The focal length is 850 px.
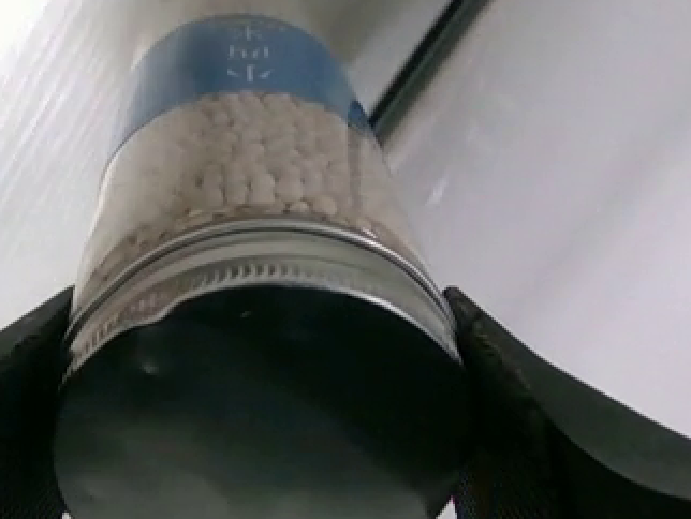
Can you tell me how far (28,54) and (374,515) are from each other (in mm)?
182

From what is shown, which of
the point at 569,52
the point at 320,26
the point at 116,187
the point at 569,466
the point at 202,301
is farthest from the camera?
the point at 569,52

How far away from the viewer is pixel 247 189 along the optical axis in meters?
0.12

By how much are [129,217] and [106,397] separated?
0.03 metres

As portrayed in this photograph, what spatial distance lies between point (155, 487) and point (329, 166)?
0.05 meters

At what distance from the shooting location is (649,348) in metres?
0.35

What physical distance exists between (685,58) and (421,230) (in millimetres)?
107

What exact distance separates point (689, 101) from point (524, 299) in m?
0.09

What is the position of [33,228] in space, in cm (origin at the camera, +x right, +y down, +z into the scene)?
(-10.2, -1.0, 26.8)

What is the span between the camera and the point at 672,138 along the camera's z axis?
0.30 meters

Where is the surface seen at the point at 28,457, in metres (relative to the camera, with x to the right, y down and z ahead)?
(-0.042, 0.027, 0.112)

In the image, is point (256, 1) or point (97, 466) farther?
point (256, 1)

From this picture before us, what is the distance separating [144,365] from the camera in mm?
103

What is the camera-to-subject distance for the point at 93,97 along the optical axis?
9.92 inches

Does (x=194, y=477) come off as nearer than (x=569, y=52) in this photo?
Yes

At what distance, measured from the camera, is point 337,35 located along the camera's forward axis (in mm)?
261

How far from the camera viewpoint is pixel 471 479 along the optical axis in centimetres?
12.1

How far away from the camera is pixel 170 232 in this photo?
4.41 inches

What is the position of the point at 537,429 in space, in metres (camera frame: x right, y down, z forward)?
(0.020, 0.018, 0.090)

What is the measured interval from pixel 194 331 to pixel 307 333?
0.01 metres

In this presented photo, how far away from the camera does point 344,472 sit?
0.12 m

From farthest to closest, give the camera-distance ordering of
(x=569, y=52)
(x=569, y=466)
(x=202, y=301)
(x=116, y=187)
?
(x=569, y=52), (x=116, y=187), (x=202, y=301), (x=569, y=466)

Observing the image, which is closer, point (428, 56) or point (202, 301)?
point (202, 301)
